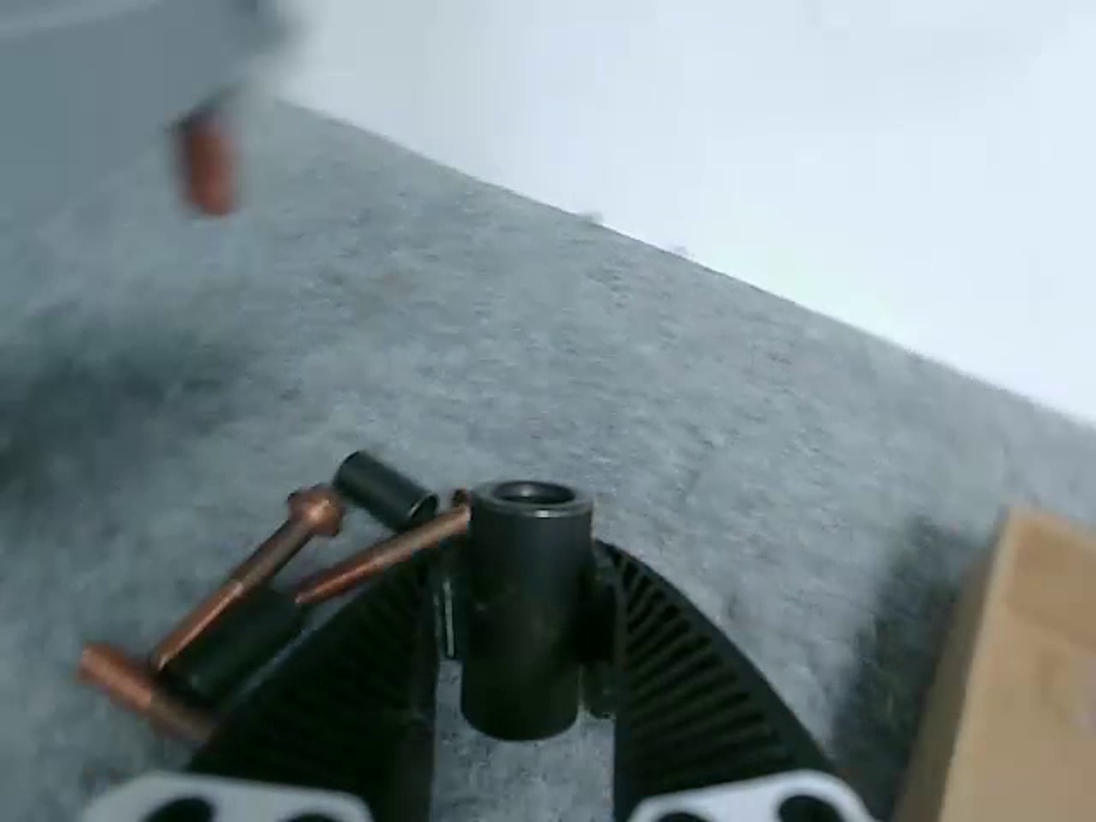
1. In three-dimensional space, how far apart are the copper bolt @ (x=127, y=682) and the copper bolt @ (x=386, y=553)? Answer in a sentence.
The copper bolt @ (x=127, y=682) and the copper bolt @ (x=386, y=553) are 7.8 cm apart.
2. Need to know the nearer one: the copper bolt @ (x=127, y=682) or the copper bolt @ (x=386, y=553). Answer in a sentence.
From the camera's viewpoint, the closer of the copper bolt @ (x=127, y=682) and the copper bolt @ (x=386, y=553) is the copper bolt @ (x=127, y=682).
